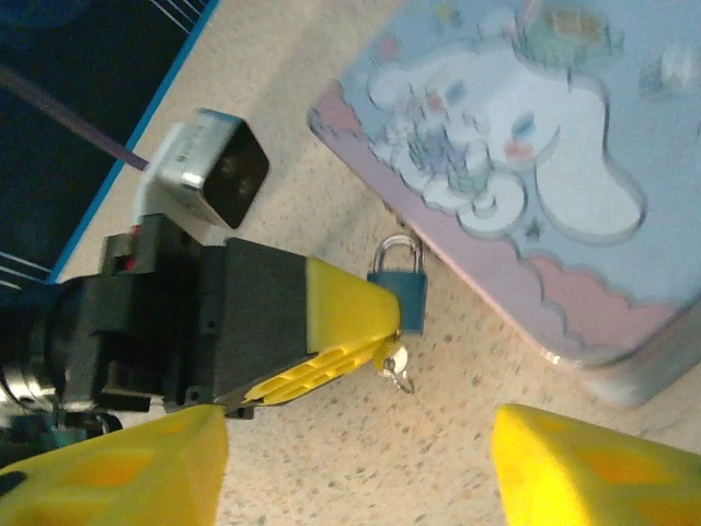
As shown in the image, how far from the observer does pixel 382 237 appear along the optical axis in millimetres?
254

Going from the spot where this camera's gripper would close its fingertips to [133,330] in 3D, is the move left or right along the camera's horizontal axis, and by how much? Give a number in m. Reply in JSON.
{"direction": "left", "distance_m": 0.072}

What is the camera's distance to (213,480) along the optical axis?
0.286 ft

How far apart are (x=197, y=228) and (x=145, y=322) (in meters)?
0.082

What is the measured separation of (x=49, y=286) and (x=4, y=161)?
53.8 centimetres

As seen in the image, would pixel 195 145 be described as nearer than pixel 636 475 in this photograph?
No

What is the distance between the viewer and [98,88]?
0.628 m

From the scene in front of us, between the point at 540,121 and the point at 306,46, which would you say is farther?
the point at 306,46

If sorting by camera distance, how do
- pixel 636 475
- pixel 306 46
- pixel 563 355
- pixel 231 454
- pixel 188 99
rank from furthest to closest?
1. pixel 188 99
2. pixel 306 46
3. pixel 231 454
4. pixel 563 355
5. pixel 636 475

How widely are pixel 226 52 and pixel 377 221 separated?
407 millimetres

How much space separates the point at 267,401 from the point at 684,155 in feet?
0.520

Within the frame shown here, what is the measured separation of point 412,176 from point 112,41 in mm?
675

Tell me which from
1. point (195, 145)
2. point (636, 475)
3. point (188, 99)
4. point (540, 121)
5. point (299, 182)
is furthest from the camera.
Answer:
point (188, 99)

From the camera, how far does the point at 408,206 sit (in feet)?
0.498

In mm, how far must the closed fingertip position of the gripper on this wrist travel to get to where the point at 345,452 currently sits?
132

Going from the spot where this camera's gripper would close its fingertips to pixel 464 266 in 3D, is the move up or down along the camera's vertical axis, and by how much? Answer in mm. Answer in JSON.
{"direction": "up", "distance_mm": 35}

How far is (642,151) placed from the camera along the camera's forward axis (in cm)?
11.2

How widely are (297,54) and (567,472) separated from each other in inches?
17.16

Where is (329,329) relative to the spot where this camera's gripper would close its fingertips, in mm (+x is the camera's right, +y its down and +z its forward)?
(-9, -14, 54)

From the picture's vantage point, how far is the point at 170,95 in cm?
60.4

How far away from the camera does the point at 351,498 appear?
0.656 feet

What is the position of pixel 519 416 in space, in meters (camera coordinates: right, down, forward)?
(0.032, 0.029, 0.081)

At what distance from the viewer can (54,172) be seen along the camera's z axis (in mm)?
613

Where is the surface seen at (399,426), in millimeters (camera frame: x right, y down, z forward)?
(22, 75, 200)

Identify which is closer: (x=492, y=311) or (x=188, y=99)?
(x=492, y=311)

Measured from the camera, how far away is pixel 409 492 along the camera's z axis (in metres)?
0.185

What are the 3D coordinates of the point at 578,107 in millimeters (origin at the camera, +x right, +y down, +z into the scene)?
(67, -47, 126)
